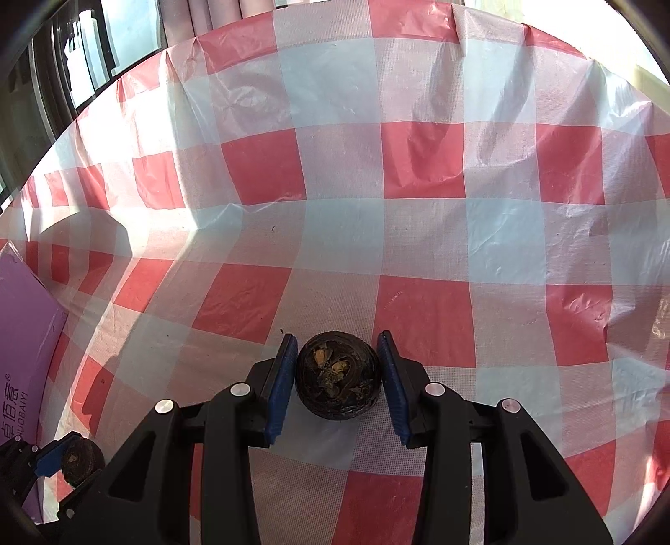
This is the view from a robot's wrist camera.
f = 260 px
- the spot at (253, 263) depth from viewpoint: 17.5 centimetres
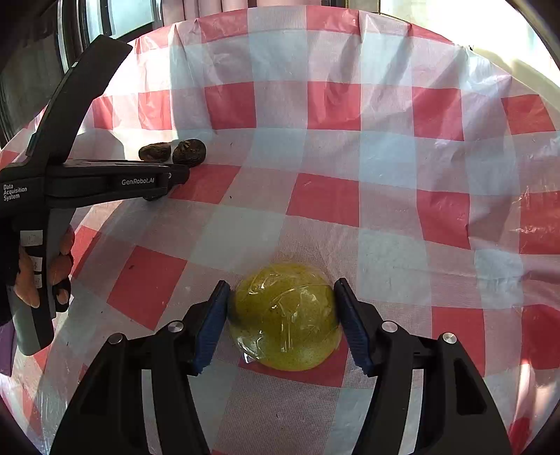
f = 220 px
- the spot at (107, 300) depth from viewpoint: 11.8 centimetres
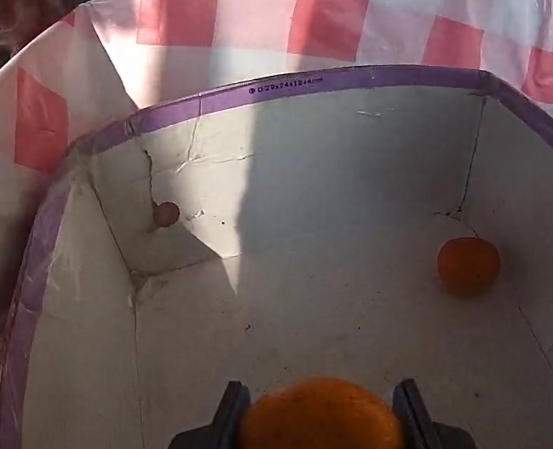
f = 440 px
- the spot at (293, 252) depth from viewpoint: 29.5 centimetres
